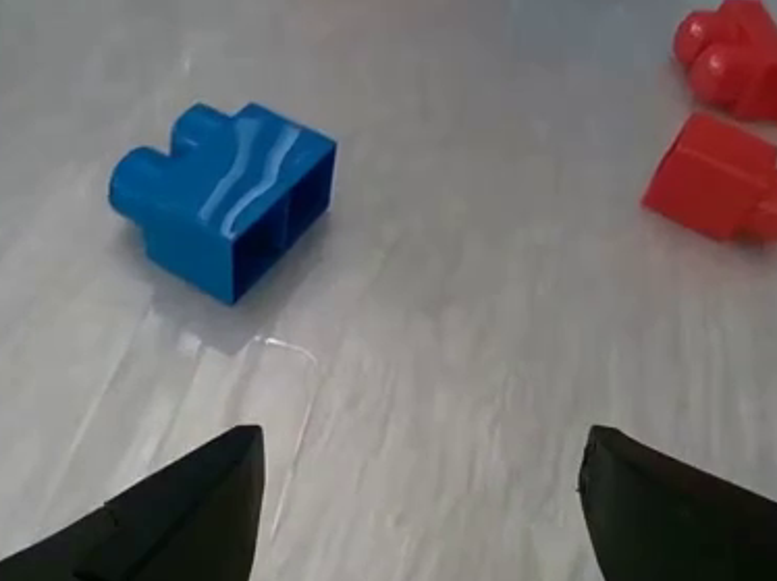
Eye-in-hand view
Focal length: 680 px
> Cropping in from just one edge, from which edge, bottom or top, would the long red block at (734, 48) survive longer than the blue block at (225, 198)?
bottom
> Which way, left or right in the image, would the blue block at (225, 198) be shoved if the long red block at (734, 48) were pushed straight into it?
left
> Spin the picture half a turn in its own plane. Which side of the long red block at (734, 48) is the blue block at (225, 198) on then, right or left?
right
